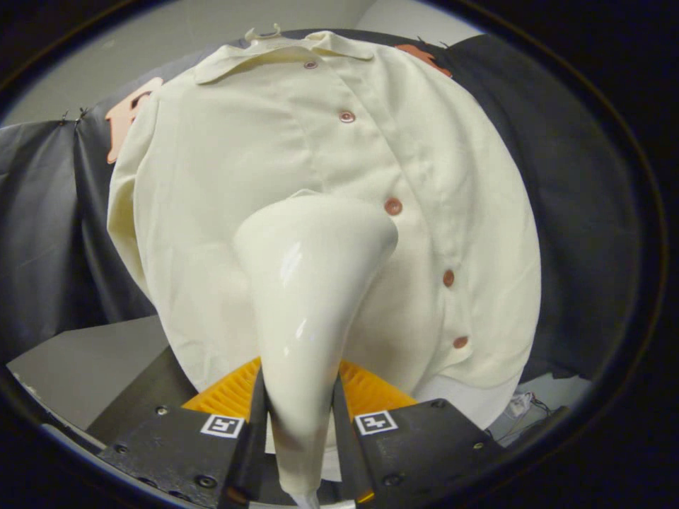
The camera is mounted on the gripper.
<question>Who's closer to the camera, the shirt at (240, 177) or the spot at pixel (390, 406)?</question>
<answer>The spot at pixel (390, 406)</answer>
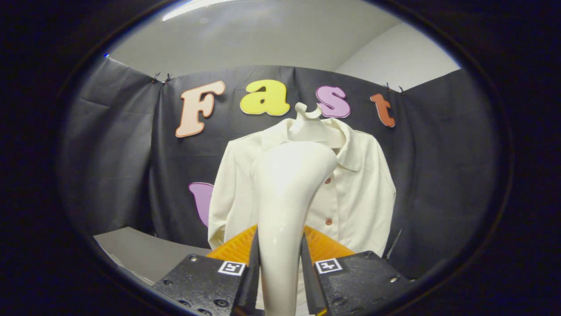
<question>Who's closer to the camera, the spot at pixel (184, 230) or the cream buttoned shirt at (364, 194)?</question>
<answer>The cream buttoned shirt at (364, 194)</answer>
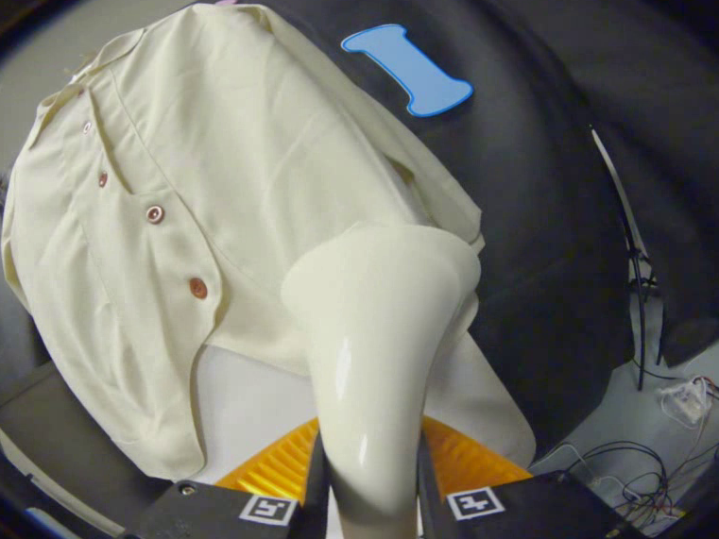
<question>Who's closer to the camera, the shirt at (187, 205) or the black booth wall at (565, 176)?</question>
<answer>The shirt</answer>
